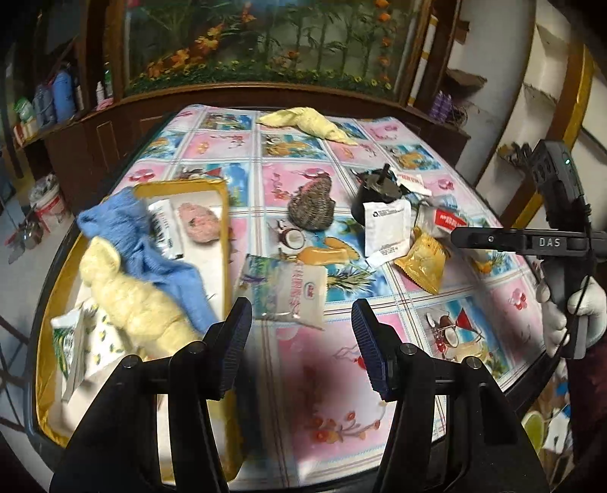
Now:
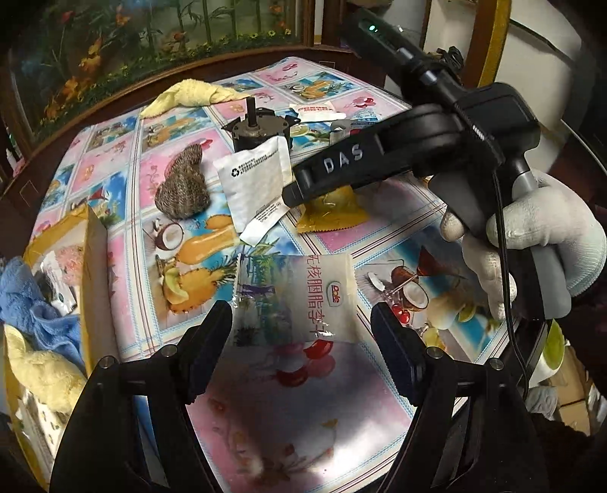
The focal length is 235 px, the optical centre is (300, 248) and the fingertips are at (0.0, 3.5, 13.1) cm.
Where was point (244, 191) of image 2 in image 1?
[377, 229]
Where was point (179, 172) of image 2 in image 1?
[321, 195]
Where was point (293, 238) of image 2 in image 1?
[385, 274]
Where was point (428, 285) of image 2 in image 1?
[460, 334]
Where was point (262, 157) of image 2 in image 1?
[393, 210]
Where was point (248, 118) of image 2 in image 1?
[379, 176]
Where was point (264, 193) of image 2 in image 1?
[389, 236]
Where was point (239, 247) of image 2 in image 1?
[348, 267]
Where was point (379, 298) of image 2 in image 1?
[430, 331]
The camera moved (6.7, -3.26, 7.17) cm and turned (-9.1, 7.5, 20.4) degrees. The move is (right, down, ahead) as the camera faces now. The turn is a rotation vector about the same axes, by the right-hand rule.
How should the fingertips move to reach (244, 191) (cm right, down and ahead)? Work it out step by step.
Match in image 1: (377, 229)
Lens distortion: small
Corrected for the turn = (377, 229) rotated by (9.1, -7.5, -20.4) degrees = (329, 172)
Parallax in x = 329 − 244 = 85 px
Pixels from centre = 329 − 300 = 29 px
Depth = (focal length × move right − pixels from centre × move ahead) / parallax = (235 × 6.7 − 29 × 7.17) / 85 = (1574.5 − 207.93) / 85 = 1366.57 / 85 = 16.1 cm
Right of the camera ≈ -4.0 cm
Down from the camera ≈ -4.1 cm
From the fingertips = (right, down, depth) − fingertips = (-4.0, -4.1, 16.1) − (0.0, 3.5, 13.1) = (-4.0, -7.6, 3.0) cm
Between the fingers? no
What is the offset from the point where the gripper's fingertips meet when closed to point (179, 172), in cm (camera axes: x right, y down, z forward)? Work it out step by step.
Match in image 1: (321, 195)
Lens distortion: too large to triangulate
Estimated depth ≈ 17.7 cm
Right of the camera ≈ -10.6 cm
Down from the camera ≈ -6.6 cm
From the fingertips = (right, down, depth) − fingertips = (-10.6, -6.6, 17.7) − (0.0, 3.5, 13.1) = (-10.6, -10.1, 4.6) cm
Between the fingers? no
